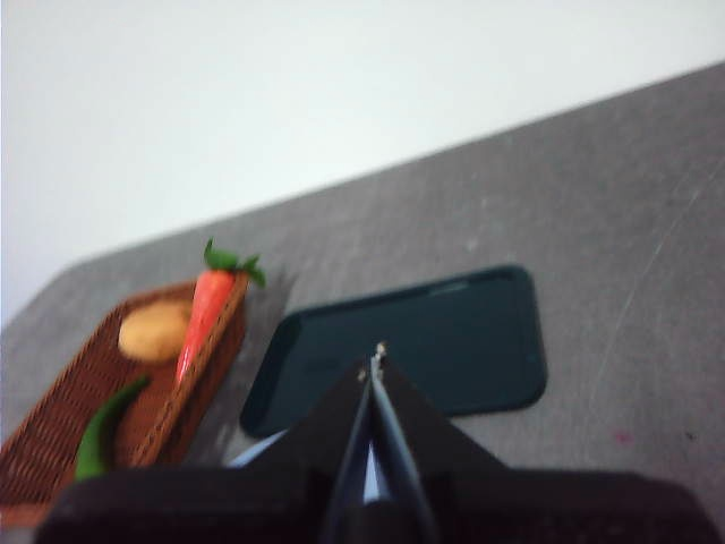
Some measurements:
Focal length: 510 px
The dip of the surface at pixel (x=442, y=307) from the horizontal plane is 1°.
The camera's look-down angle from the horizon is 32°.
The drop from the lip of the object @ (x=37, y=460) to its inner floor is 2.1 inches.
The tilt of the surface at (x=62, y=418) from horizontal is 68°.
